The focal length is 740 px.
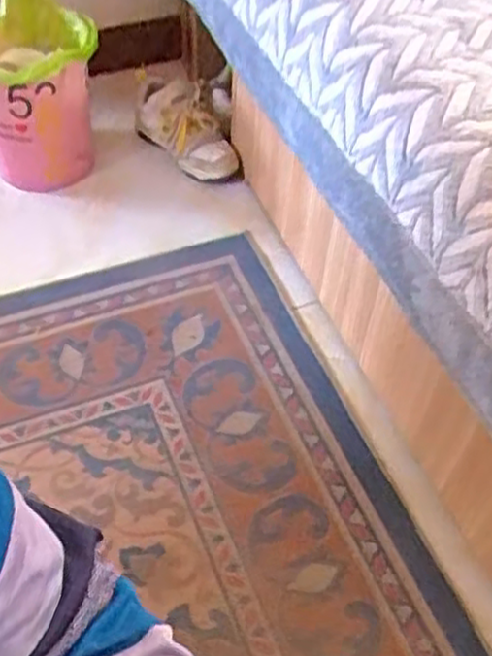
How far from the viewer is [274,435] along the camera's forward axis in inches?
45.58

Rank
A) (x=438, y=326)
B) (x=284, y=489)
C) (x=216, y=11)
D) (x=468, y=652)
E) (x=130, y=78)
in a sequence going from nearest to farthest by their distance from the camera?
(x=438, y=326)
(x=468, y=652)
(x=284, y=489)
(x=216, y=11)
(x=130, y=78)

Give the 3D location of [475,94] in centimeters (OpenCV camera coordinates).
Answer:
(25.9, -26.2, 87.1)

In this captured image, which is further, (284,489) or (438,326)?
(284,489)

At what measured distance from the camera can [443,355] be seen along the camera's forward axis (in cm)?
80.1

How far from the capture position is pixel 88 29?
1419 millimetres

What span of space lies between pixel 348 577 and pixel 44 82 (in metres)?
0.979

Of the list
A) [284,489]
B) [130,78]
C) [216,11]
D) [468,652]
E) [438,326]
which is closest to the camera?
[438,326]

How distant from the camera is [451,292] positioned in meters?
0.789

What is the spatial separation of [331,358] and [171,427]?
0.988ft

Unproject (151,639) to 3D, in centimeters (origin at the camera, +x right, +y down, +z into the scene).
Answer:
(-3.8, 12.4, 28.2)

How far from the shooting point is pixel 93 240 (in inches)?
60.08

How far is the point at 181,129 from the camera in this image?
5.004 feet

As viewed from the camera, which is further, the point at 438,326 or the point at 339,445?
the point at 339,445

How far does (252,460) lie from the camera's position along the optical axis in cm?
113.2

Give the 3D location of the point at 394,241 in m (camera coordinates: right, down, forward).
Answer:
(0.174, -0.100, 0.881)

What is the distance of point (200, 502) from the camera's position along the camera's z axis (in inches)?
41.62

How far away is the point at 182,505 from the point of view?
1054 millimetres

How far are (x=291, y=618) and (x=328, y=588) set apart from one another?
67 mm

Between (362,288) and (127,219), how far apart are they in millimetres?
501

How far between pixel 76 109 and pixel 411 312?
2.850 feet

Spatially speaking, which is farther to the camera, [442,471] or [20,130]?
[20,130]

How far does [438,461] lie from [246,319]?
41.4 cm
